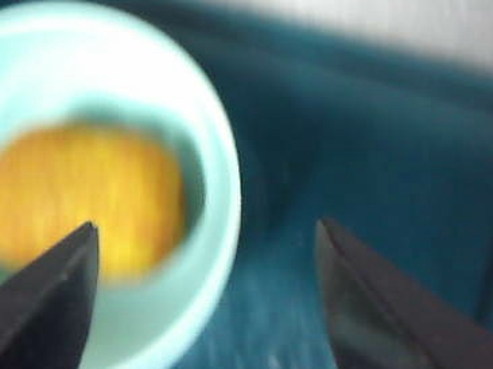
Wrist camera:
Q1. With respect to the gripper, is the brown-orange fruit @ (78, 198) located on the left or on the right?
A1. Left

Q2. Tell me how much farther the gripper must advance to line up with the brown-orange fruit @ (78, 198).
A2. 6.2 cm

